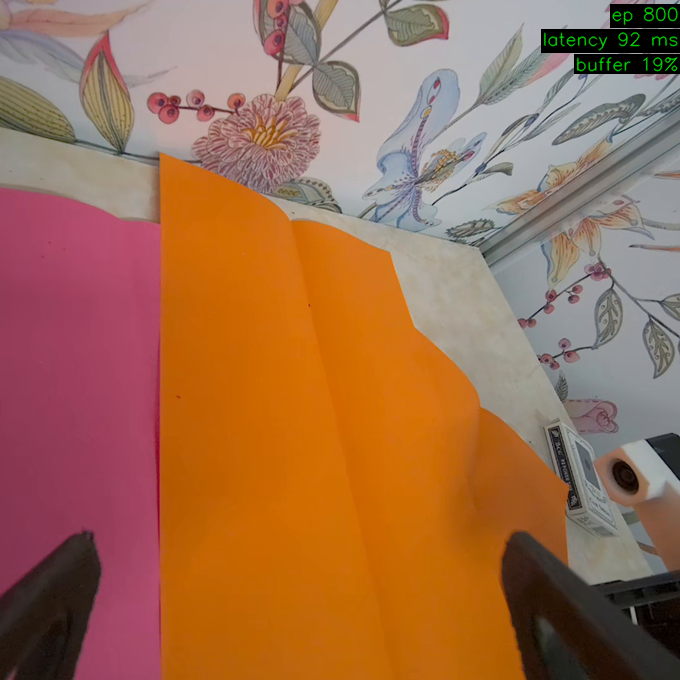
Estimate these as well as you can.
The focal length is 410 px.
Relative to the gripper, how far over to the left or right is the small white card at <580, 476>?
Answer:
Right: 0.269 meters.
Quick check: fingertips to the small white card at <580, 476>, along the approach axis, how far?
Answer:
Approx. 0.230 meters.
